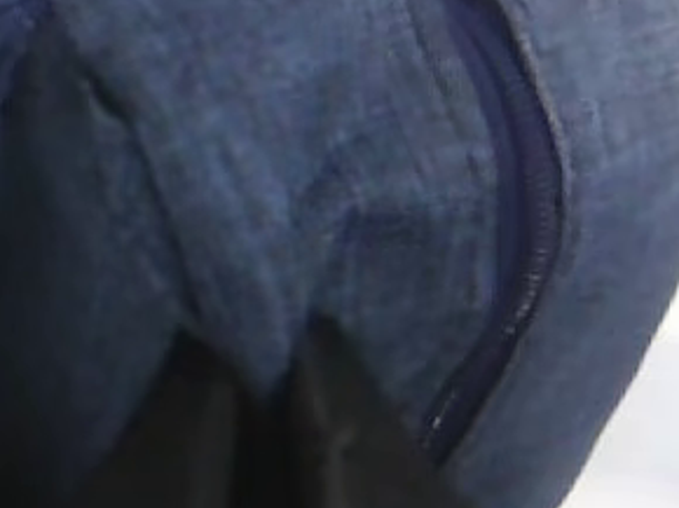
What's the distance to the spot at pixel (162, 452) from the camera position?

approx. 91 mm

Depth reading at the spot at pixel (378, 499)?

approx. 86 mm

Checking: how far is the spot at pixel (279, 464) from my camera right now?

approx. 104 mm

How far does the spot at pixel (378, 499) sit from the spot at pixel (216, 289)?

approx. 22 mm

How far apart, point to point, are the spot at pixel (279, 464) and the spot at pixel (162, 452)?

approx. 16 mm

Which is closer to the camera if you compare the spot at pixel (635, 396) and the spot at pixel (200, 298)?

the spot at pixel (200, 298)

